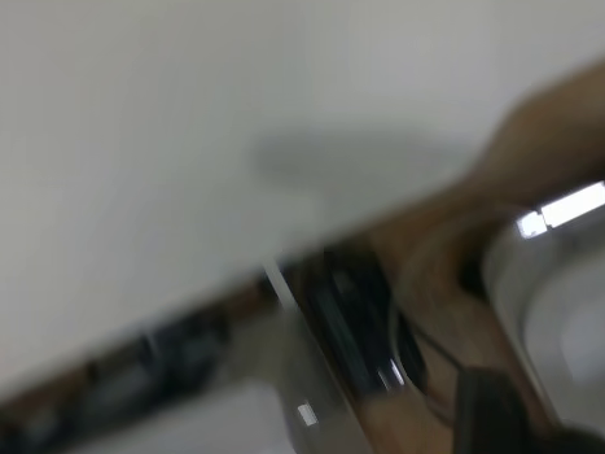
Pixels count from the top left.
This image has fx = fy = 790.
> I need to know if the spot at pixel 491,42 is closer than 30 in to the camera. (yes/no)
Yes.
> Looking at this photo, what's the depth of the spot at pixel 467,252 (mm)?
The camera is 1324 mm from the spot at pixel 467,252.
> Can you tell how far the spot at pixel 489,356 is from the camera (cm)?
It's roughly 134.8 cm from the lens.
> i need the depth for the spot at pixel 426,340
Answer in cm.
Estimated at 135.5 cm.
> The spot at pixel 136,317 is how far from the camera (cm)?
The spot at pixel 136,317 sits about 45.8 cm away.
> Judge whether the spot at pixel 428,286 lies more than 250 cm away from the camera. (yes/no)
No.
